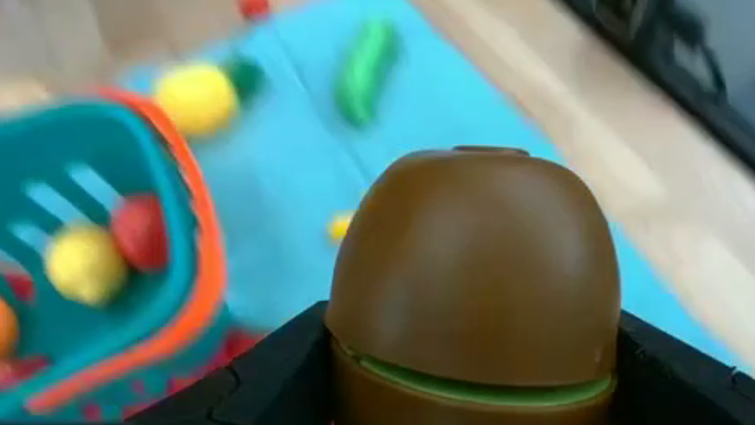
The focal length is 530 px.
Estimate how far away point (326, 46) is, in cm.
41.3
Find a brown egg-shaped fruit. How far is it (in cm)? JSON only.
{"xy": [474, 280], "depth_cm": 7.6}
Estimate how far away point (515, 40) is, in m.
0.395
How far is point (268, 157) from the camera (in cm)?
37.0
